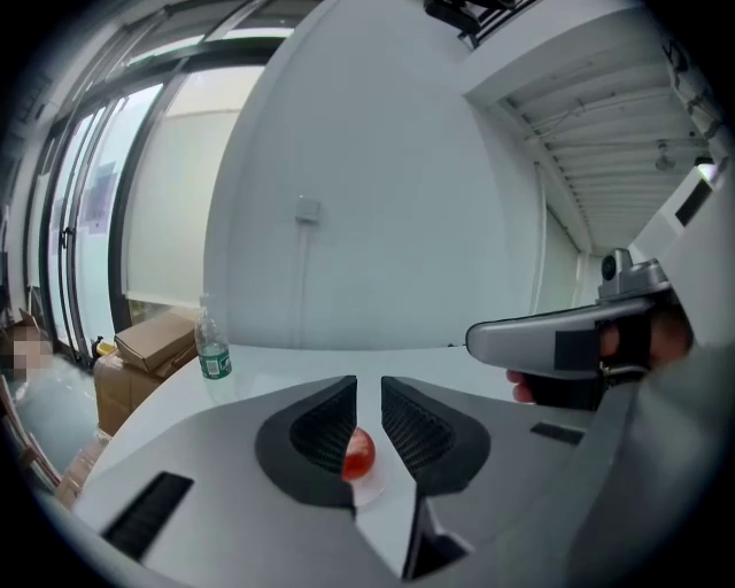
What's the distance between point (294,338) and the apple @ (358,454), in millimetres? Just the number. 541
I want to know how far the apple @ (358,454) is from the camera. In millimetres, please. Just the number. 179
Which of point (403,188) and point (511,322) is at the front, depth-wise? point (511,322)
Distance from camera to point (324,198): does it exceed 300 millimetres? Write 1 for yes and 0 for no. 1
